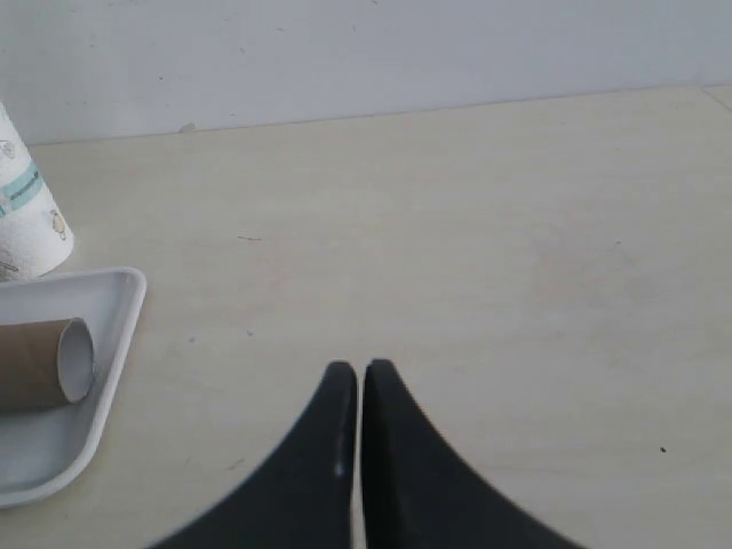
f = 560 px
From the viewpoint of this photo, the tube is 32.0 centimetres away.
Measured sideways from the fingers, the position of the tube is 17.7 centimetres to the left.
